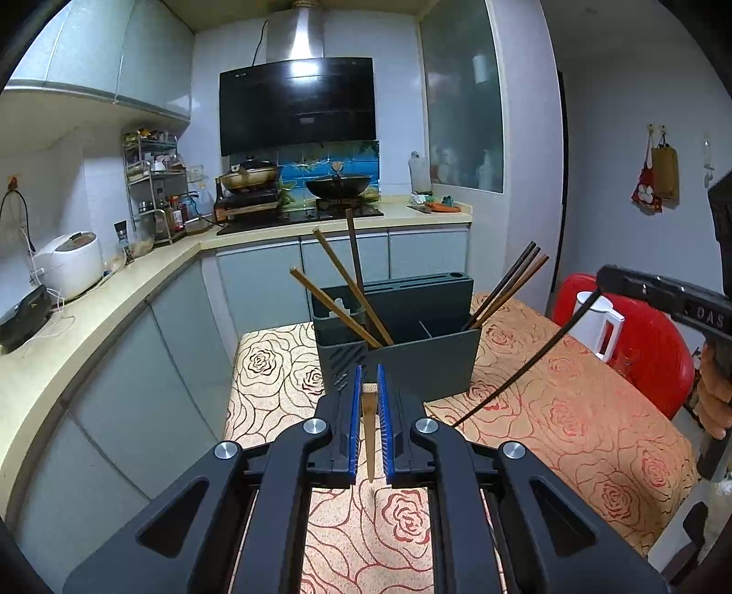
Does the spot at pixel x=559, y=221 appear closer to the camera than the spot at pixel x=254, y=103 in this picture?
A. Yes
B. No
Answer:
A
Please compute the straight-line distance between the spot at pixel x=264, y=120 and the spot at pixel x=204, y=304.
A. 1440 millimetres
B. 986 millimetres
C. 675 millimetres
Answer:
B
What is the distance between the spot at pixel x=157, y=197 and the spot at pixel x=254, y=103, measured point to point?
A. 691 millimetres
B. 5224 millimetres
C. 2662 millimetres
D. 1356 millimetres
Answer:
A
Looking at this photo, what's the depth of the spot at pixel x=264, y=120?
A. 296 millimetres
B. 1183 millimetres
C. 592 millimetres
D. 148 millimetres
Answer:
B
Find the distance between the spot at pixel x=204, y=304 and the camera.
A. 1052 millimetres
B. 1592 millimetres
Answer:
A
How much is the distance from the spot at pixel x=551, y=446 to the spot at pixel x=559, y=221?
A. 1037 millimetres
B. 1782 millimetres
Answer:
A
